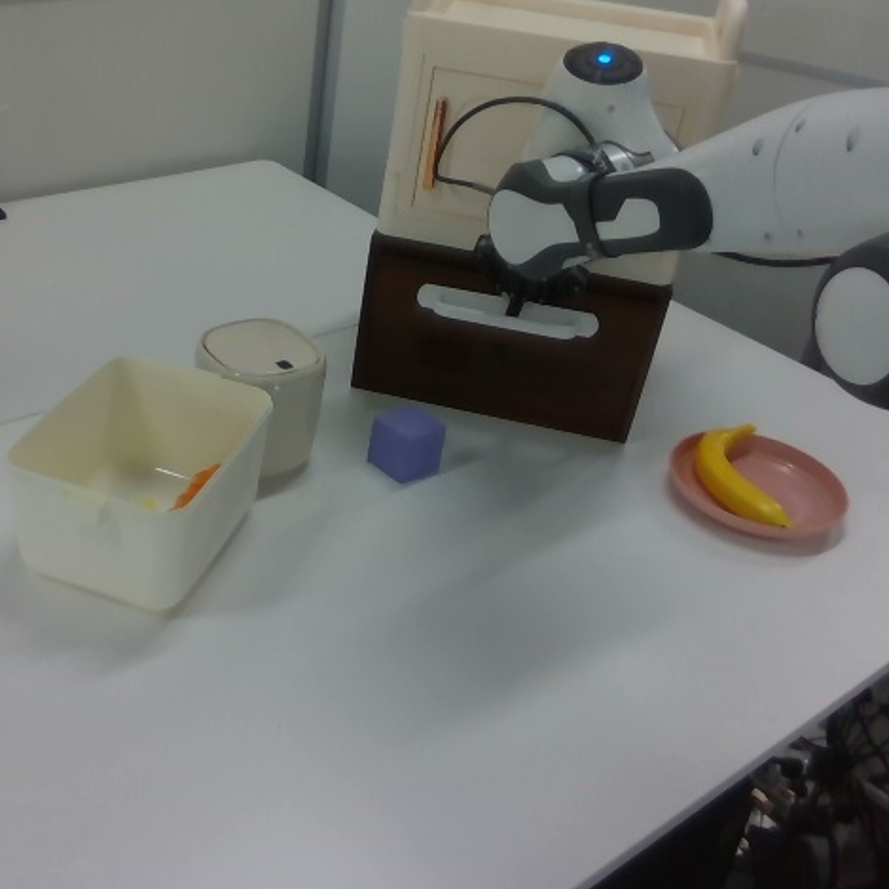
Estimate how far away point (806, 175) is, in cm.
74.0
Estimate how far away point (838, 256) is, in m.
0.77
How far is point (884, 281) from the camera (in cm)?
63.3
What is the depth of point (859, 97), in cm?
73.1
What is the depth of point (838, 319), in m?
0.66
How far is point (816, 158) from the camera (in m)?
0.73
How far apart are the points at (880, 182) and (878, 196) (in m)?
0.008
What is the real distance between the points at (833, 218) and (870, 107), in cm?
7.0
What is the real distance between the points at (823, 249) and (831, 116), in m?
0.09
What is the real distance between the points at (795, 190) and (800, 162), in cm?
1.8
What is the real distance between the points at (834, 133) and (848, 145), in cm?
1.6
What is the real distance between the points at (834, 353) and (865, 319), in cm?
3.2
